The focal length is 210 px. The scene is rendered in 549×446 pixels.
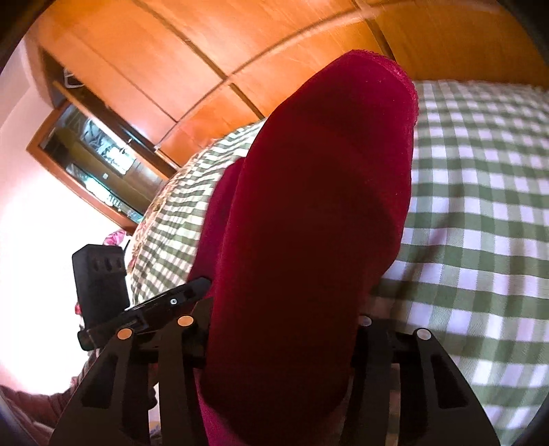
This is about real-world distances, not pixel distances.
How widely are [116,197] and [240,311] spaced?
350.9 cm

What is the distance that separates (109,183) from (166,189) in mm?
2918

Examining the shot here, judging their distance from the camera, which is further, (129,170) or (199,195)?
(129,170)

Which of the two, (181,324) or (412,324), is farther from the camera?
(412,324)

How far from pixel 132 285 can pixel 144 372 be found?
0.521 metres

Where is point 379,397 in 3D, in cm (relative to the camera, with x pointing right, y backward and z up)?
(3.0, -4.2, -4.8)

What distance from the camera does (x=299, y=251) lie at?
74 mm

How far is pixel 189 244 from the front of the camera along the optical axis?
1.166ft

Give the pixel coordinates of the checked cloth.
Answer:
[480,206]

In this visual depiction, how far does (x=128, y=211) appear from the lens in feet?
8.796

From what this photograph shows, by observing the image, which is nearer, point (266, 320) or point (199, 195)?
point (266, 320)

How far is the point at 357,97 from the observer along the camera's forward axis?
0.298ft

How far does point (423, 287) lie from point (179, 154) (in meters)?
1.036

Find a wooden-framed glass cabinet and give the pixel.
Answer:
[89, 165]

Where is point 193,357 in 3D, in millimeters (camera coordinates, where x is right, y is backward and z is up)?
(-31, -66, -47)

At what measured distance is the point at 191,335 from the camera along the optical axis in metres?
0.075

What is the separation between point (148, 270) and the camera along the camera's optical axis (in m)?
0.419

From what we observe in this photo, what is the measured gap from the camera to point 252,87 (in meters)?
0.433

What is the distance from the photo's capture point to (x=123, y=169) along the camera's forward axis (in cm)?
259.1
